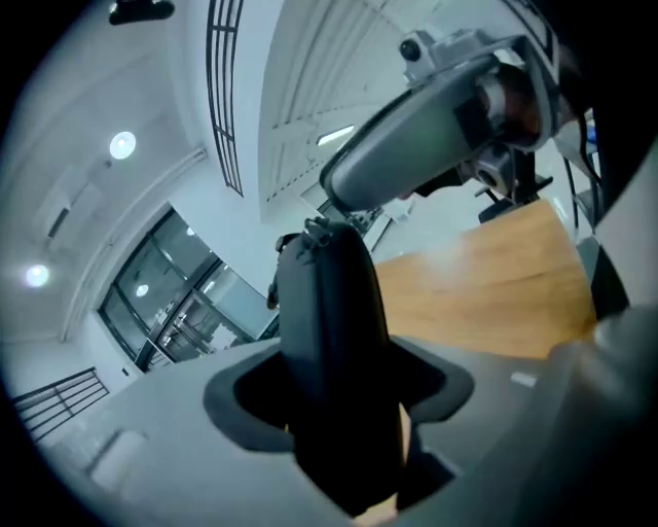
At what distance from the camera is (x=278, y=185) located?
3.003 meters

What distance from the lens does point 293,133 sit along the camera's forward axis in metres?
1.712

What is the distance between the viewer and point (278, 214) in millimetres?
3208

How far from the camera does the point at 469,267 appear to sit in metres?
0.360

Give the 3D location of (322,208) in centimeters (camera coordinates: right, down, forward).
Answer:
(-38.1, -137.8, 398.2)

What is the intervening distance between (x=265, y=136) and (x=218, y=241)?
2.278m

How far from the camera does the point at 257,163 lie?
1.578 m

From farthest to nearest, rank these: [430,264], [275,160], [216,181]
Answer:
[216,181] > [275,160] > [430,264]

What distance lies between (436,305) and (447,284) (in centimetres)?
7.1

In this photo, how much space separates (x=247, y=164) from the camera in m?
1.679

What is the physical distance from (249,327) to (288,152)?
3.445m

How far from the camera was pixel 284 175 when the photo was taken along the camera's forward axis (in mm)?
2843

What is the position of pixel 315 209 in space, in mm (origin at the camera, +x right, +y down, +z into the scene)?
(-518, -1223, 3598)

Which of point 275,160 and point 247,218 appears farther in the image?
point 247,218

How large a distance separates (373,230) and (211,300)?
434.9 centimetres

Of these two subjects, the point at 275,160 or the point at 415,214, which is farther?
the point at 415,214

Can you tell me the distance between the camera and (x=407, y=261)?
657 millimetres
